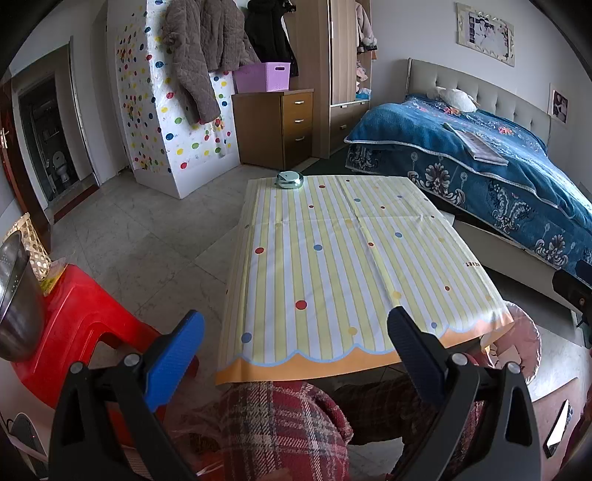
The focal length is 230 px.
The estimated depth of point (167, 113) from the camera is 93.9 centimeters.
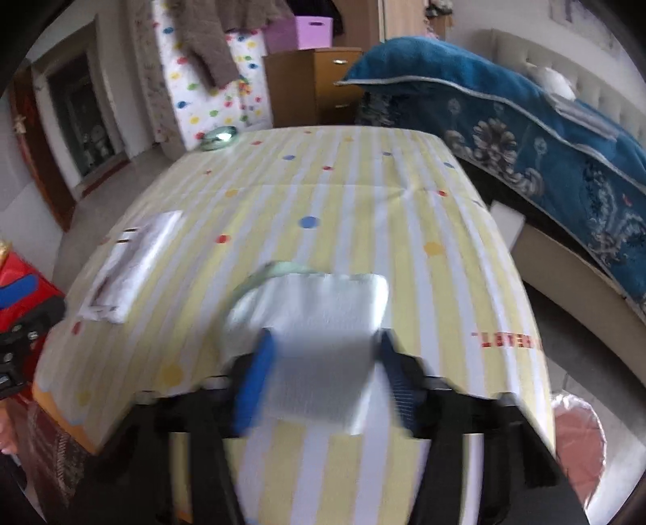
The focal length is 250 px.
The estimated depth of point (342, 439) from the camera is 8.9 centimeters.
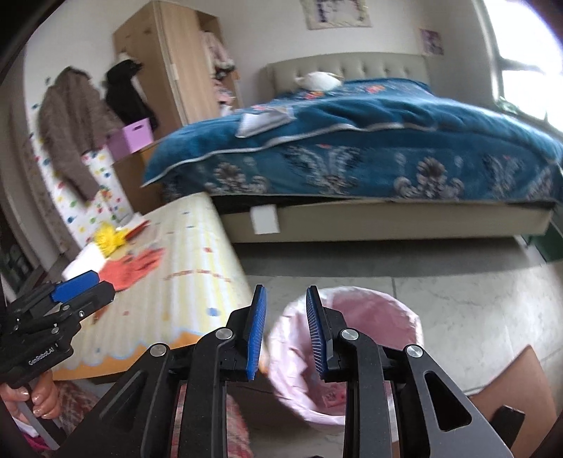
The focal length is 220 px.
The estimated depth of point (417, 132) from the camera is 39.0 centimeters.
